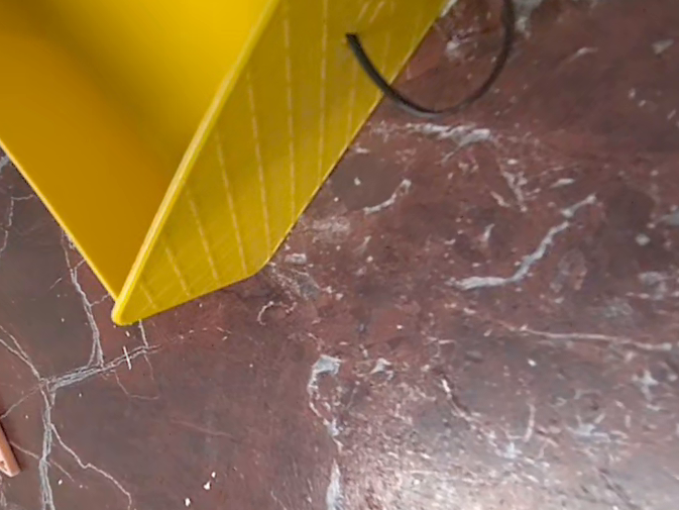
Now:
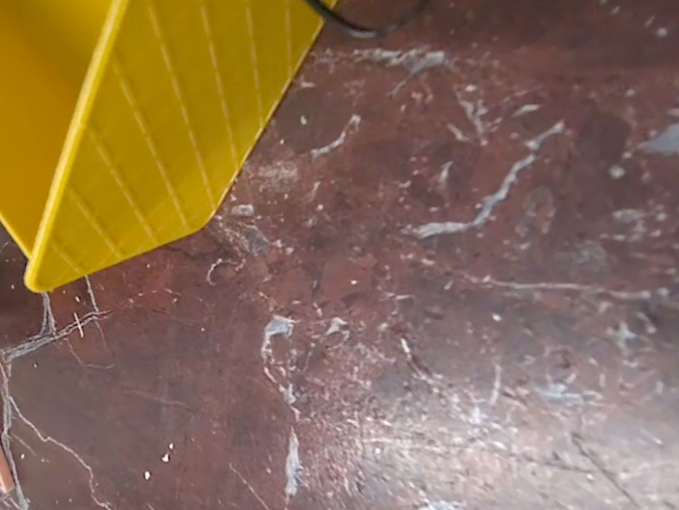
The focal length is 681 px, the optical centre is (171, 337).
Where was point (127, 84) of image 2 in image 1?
[222, 149]
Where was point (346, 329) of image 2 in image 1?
[390, 369]
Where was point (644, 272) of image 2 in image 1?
[665, 327]
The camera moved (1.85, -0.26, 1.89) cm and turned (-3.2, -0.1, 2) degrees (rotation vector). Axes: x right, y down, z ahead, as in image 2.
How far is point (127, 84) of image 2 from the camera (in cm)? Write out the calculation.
Same point in image 1: (222, 149)
Lens distortion: small, but non-square pixels can throw off triangulation
Estimated depth ≈ 13.0 cm
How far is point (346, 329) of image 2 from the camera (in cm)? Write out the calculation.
Same point in image 1: (390, 369)
Lens distortion: small
With the camera's turn undone = (390, 369) rotated by (3.2, 0.1, -2) degrees = (391, 323)
Shift in x = 391 − 346 = 45 px
Pixels from centre = 391 − 171 = 220 px
Depth = (focal length × move right − pixels from centre × move ahead) / shift = (681 × 1.85 − 220 × 1.89) / 45 = (1259.85 − 415.8) / 45 = 844.05 / 45 = 18.8 cm
